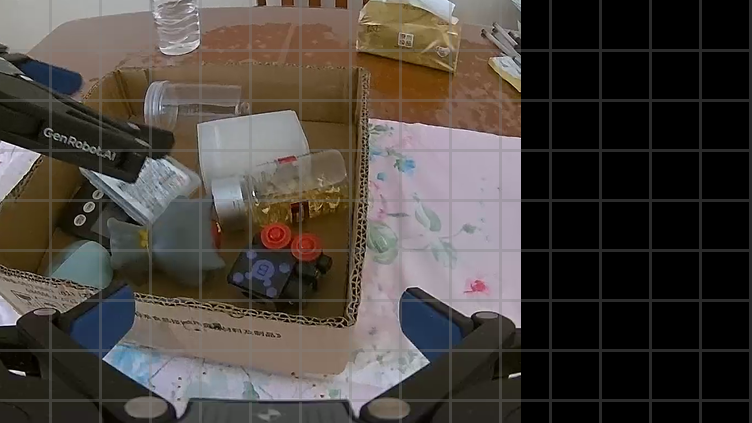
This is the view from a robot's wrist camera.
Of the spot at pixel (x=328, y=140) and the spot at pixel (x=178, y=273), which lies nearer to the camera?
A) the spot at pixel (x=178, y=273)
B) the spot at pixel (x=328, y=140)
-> A
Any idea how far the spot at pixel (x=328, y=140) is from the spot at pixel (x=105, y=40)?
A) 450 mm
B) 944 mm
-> A
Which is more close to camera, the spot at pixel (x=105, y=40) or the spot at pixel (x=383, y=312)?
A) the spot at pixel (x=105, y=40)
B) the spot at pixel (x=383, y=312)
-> B
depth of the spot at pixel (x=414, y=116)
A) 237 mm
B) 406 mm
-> B
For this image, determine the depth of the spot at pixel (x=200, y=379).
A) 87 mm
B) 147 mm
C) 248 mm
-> C
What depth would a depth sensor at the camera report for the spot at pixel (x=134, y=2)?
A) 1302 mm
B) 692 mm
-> A
